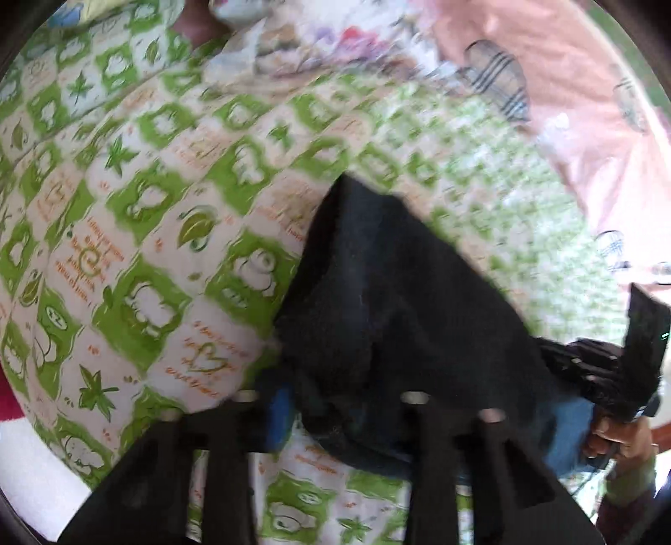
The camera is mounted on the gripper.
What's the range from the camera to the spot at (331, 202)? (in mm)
152 millimetres.
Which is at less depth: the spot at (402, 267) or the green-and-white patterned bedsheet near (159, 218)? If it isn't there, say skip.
The green-and-white patterned bedsheet near (159, 218).
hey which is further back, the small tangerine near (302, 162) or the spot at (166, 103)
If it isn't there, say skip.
skip
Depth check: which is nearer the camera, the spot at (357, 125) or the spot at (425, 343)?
The spot at (425, 343).
